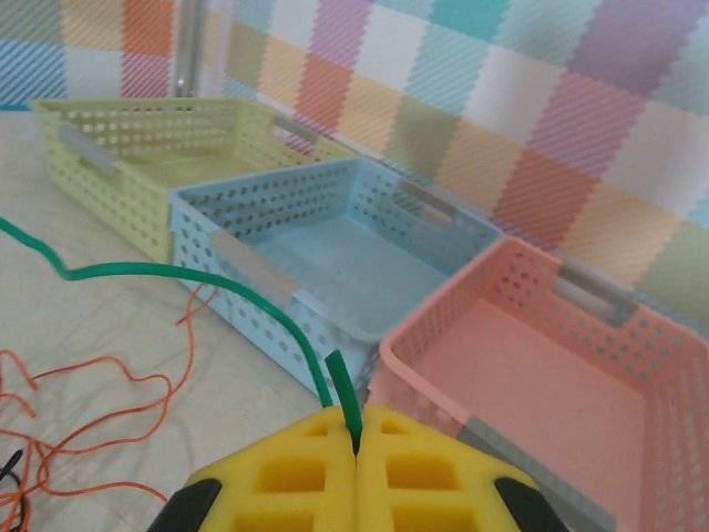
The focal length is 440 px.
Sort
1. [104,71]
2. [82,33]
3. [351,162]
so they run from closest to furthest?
[351,162]
[82,33]
[104,71]

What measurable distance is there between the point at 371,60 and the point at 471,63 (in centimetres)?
14.1

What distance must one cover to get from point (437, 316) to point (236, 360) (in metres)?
0.159

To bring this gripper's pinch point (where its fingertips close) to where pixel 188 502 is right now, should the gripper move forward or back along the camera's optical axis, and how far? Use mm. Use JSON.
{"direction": "back", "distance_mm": 33}

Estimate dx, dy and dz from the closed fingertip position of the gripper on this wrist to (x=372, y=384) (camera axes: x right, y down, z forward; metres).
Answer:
(0.013, 0.038, 0.179)

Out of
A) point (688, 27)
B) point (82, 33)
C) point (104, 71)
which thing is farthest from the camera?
point (104, 71)

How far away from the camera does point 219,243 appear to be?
0.305m

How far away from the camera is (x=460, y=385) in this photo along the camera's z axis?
372 millimetres

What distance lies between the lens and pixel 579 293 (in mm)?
445

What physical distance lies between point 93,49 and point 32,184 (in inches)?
13.40

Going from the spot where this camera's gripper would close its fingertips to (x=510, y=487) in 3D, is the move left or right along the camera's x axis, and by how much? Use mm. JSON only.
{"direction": "right", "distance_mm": 21}

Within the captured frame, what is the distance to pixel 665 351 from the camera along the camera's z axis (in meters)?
0.416

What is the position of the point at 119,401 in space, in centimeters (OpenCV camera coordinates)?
(-14.6, 8.5, 27.3)

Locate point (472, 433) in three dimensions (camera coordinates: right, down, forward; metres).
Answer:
(0.064, 0.086, 0.225)

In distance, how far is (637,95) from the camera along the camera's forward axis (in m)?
0.428

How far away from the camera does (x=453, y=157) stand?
1.820 ft

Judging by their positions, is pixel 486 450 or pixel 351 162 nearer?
pixel 486 450

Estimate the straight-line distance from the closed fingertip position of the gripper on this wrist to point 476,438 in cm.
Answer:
15.7

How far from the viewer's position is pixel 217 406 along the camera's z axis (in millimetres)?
292

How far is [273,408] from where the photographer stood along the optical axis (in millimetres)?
303

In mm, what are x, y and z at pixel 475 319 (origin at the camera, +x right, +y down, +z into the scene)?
(134, 55, 462)

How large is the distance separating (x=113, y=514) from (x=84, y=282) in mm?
197

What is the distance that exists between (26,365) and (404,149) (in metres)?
0.479

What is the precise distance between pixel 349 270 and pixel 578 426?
0.259 metres

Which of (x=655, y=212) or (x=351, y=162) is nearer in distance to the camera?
(x=655, y=212)

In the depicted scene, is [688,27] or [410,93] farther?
[410,93]

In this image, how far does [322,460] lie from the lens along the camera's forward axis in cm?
7.0
